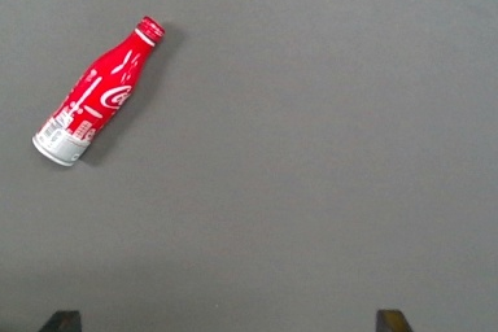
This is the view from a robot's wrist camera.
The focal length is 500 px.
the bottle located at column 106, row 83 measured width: 5 centimeters.
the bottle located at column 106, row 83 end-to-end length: 19 centimeters.
